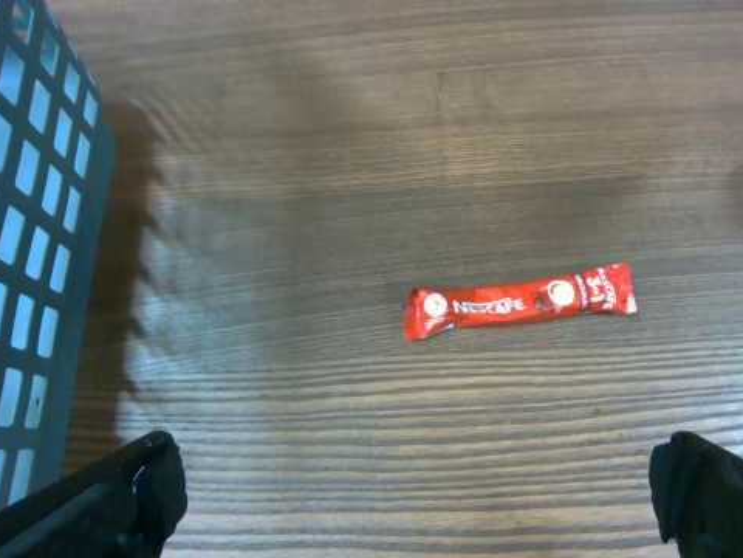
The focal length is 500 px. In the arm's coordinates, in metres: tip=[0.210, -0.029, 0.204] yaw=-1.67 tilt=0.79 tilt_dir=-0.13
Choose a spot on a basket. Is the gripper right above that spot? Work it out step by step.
Basket: at (19, 132)
Where the gripper would land: (410, 455)
Offset right in the picture ≈ -0.193 m
Offset up in the picture ≈ 0.146 m
Picture right, in the arm's axes = (cos(yaw), sin(yaw)) = (cos(-1.67), sin(-1.67)) = (-0.099, -0.995)
Picture up, in the arm's axes = (-sin(yaw), cos(yaw)) = (0.995, -0.099)
Move = offset right × picture right + offset up × picture up = -0.193 × (-0.099, -0.995) + 0.146 × (0.995, -0.099) = (0.164, 0.178) m
Goal = tip + move = (0.210, -0.029) + (0.164, 0.178) = (0.374, 0.149) m
Length of the move = √(0.164² + 0.178²) = 0.242 m
Lined up (within 0.02 m)? 0.242 ≥ 0.02, so no
